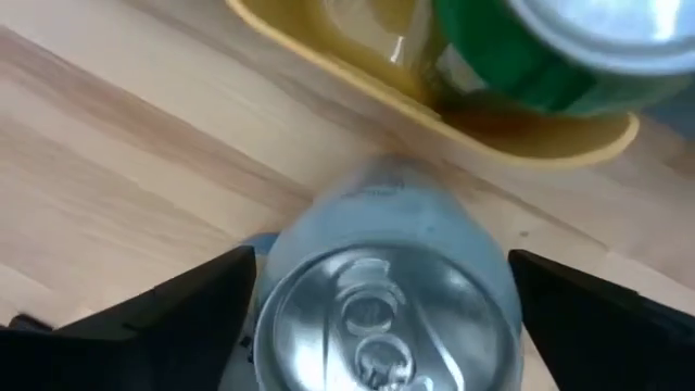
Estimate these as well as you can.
remaining fingertip advance to the yellow tray at column 578, row 140 (metres): 0.006
the yellow tray at column 578, row 140 left-right offset from the gripper axis (metres; positive means right): 0.057
Tool tip up/down in camera frame to the yellow tray at column 578, row 140: up
